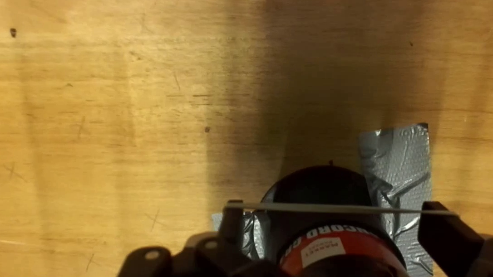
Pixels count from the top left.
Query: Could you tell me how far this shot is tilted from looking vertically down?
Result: approx. 13 degrees
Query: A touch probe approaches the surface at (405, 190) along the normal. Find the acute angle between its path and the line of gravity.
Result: approx. 2 degrees
